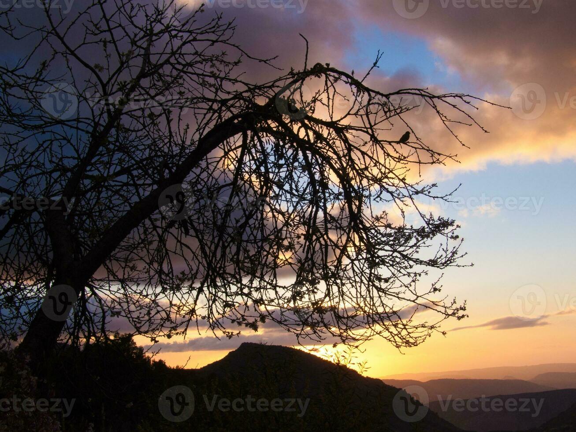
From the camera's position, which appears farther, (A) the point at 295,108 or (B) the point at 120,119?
(B) the point at 120,119

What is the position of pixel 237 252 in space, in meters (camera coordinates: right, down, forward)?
(-0.51, 0.37, 4.55)

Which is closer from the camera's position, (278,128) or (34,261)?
(278,128)

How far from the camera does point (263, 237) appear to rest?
4562 millimetres

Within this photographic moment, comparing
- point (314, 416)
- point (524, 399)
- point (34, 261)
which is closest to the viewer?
point (314, 416)

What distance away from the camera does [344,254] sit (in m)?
4.45

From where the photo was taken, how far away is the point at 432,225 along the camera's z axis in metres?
4.70

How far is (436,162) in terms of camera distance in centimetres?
496

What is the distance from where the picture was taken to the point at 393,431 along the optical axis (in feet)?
17.0

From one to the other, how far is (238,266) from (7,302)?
378 centimetres

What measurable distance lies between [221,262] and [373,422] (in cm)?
263

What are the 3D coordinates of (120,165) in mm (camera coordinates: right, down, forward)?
(-2229, -678, 6031)

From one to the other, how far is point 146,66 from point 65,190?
211 cm

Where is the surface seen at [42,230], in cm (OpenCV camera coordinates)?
(-353, 21, 652)

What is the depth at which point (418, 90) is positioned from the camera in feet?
16.5

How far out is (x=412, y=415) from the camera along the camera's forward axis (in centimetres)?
536

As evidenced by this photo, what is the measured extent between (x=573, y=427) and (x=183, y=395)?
101 feet

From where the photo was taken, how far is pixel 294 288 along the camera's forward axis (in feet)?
14.1

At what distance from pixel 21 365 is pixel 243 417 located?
2627mm

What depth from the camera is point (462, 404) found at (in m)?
6.32

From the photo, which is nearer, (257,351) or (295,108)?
(295,108)

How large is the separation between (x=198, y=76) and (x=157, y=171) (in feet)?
4.80

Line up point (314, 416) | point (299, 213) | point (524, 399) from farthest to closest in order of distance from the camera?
1. point (524, 399)
2. point (314, 416)
3. point (299, 213)
